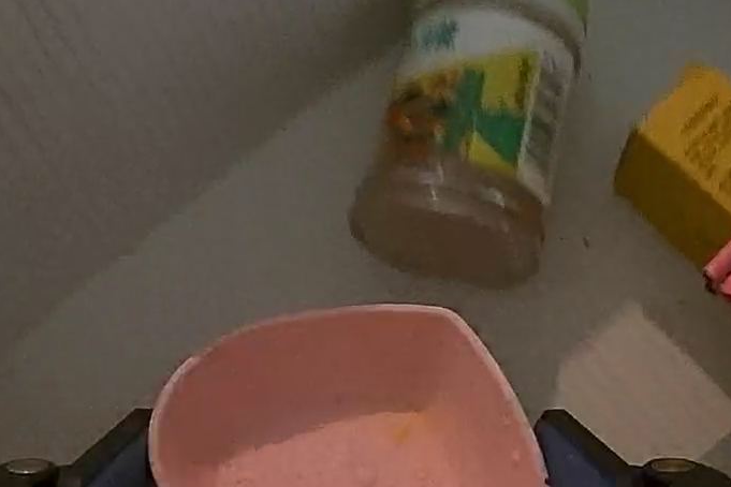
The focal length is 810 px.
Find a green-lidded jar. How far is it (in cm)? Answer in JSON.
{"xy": [456, 188], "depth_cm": 16.8}
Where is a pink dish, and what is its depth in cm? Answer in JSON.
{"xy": [361, 444], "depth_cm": 14.8}
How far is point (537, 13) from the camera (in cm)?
18.3
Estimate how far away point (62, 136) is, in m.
0.17
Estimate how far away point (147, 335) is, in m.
0.20
